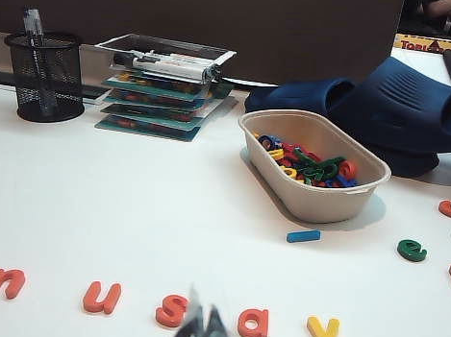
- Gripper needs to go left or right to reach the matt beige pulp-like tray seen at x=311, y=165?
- right
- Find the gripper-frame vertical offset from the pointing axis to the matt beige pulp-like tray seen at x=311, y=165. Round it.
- down: 19 centimeters
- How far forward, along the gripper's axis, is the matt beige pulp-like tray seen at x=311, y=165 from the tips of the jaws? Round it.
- 35 centimeters
